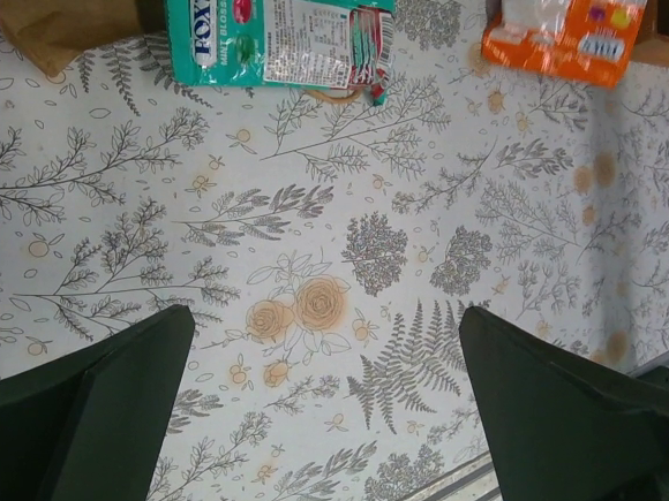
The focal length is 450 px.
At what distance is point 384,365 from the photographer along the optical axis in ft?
1.16

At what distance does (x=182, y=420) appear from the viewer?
0.28m

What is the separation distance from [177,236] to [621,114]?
1.584 feet

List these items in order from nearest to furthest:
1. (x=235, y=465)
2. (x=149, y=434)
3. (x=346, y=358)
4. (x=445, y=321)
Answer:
1. (x=149, y=434)
2. (x=235, y=465)
3. (x=346, y=358)
4. (x=445, y=321)

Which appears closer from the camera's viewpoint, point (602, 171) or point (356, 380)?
point (356, 380)

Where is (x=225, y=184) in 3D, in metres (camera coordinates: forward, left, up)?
(0.288, 0.070, 0.042)

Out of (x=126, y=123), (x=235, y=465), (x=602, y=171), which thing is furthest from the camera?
(x=602, y=171)

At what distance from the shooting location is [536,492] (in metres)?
0.10

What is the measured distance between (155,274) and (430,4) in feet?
0.96

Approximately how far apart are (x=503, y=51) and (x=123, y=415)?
1.315 feet

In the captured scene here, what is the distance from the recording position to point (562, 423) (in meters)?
0.09

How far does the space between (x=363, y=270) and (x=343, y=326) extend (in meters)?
0.04

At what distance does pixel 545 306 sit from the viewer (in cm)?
44.4

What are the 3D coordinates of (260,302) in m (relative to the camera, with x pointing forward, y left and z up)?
(0.303, 0.050, -0.035)

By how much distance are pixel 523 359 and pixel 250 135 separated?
23.7 cm

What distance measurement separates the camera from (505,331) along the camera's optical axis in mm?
116

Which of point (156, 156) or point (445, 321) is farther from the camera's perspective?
point (445, 321)

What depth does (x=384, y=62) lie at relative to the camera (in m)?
0.31

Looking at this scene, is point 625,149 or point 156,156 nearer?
point 156,156

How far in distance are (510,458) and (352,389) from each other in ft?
0.79

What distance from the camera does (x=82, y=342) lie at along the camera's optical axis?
253mm

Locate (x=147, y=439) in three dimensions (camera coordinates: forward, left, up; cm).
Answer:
(11.3, 4.8, -4.9)

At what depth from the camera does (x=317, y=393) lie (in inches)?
12.89
